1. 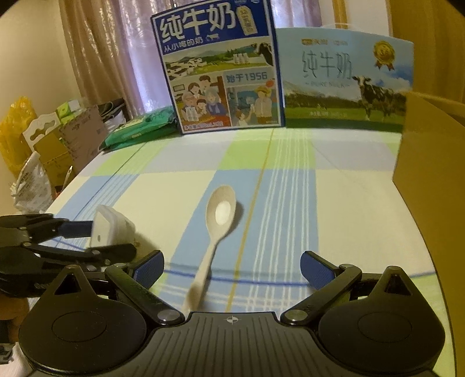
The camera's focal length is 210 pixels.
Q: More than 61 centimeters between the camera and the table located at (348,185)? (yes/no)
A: No.
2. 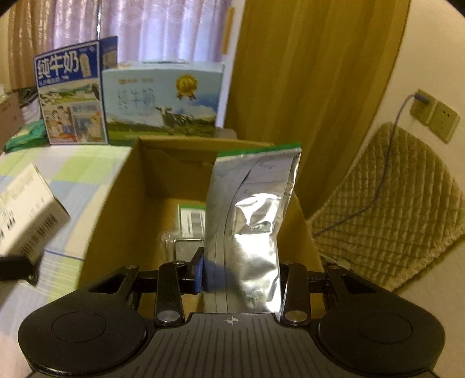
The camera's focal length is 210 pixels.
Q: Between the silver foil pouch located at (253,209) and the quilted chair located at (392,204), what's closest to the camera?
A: silver foil pouch
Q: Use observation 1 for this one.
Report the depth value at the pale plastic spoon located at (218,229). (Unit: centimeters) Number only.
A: 23.2
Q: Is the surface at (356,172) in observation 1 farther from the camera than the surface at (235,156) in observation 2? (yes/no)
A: Yes.
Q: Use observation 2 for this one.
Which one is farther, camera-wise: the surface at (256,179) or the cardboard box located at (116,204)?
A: cardboard box located at (116,204)
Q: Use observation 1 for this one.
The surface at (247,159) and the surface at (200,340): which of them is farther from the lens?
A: surface at (247,159)
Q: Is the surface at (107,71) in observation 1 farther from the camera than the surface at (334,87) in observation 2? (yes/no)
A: Yes.
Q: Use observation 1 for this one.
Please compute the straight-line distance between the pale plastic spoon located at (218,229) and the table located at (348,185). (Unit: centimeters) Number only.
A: 17.4
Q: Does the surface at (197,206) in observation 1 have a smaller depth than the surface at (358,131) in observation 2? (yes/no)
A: Yes.
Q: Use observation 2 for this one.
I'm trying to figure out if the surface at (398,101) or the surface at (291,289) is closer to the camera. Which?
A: surface at (291,289)
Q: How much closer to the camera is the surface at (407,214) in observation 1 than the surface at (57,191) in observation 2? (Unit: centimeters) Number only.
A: 16.3
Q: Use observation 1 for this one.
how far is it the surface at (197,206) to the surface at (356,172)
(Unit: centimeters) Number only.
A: 22.5
